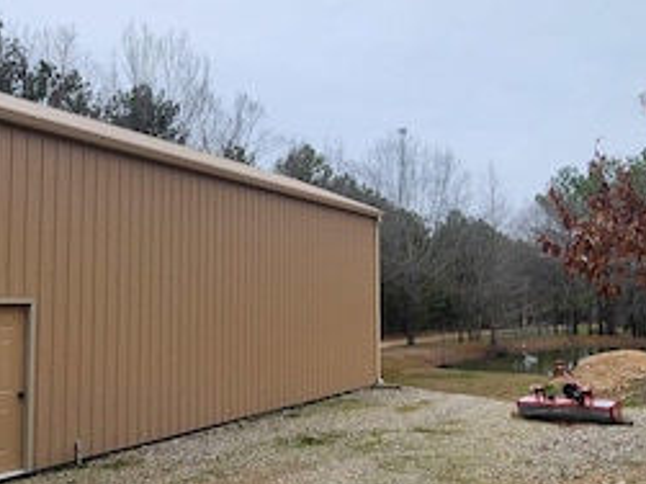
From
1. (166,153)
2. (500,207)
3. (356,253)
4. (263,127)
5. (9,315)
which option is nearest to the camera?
(9,315)

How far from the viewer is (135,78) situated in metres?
19.8

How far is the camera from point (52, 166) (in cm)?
632

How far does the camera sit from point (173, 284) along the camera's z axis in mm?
7807

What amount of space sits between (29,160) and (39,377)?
2081 mm

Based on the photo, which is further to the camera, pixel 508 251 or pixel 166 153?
pixel 508 251

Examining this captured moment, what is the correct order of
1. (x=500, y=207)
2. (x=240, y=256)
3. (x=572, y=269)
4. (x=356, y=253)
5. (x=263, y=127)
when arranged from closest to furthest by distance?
(x=572, y=269) < (x=240, y=256) < (x=356, y=253) < (x=263, y=127) < (x=500, y=207)

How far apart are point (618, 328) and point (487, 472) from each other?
30.6 metres

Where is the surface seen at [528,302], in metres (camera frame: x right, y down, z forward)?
(8.53, 2.59, 28.96)

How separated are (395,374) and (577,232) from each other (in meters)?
11.8

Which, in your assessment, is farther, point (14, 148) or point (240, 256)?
point (240, 256)

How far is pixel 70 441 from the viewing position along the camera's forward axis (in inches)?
249

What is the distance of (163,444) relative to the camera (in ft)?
24.1

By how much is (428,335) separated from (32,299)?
989 inches

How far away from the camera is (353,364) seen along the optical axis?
1197 cm

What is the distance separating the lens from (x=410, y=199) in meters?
25.2

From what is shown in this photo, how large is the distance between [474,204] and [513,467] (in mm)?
21572

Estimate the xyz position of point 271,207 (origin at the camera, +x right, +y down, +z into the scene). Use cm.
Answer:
(-82, -51, 978)

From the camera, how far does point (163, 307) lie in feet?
25.0

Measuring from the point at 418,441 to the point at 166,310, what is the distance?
3.28m

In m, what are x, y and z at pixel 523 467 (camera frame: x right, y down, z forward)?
(1.87, 2.16, 6.49)

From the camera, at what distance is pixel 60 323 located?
6330 mm

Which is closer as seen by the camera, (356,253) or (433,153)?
(356,253)
